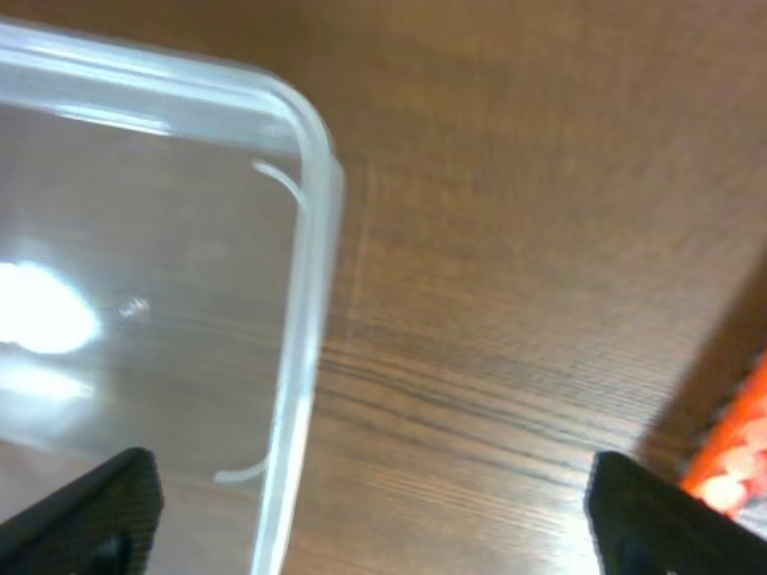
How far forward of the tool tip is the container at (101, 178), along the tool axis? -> ~15 cm
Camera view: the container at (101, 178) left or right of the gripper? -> Left
